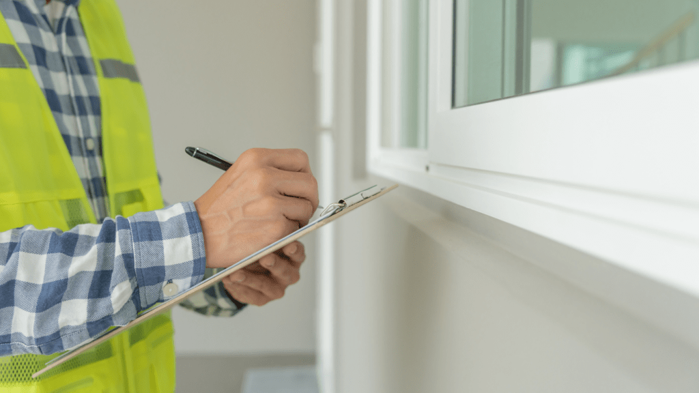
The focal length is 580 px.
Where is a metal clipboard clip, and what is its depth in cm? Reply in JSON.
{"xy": [351, 200], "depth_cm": 43.3}
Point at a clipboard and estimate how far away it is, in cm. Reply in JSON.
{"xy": [238, 265], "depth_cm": 40.1}
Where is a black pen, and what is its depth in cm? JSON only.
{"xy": [211, 159], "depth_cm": 51.0}
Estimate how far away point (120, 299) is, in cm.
45.4
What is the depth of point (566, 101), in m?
0.315
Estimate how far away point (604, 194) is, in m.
0.288
